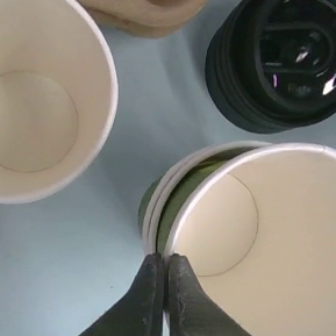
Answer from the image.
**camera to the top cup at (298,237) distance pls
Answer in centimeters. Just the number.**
20.1

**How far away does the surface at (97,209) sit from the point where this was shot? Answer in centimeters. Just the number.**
30.8

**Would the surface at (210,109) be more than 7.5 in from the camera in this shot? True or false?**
true

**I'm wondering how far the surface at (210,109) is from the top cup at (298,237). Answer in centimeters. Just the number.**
14.7

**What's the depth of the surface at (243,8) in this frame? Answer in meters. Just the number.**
0.273

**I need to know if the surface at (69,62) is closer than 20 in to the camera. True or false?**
true

